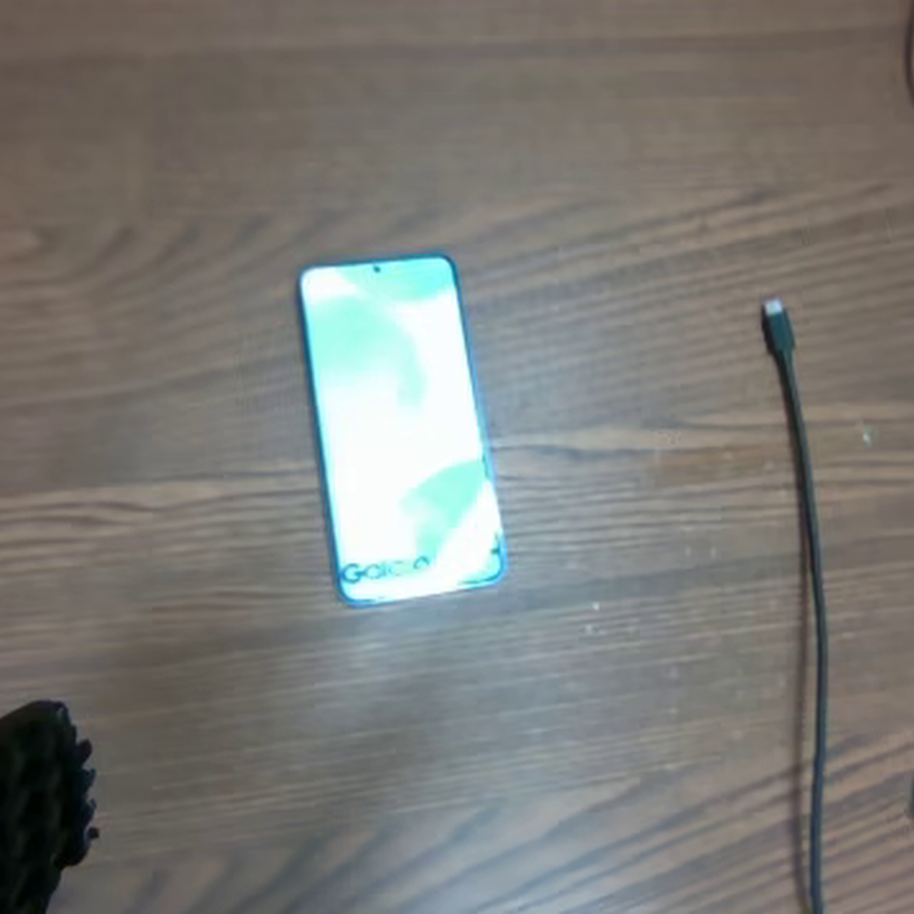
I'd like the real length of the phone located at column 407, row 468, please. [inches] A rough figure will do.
My estimate is 6 in.
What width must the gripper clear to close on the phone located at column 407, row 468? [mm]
That'd be about 74 mm.
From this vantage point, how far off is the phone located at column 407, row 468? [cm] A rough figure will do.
Depth: 38 cm.
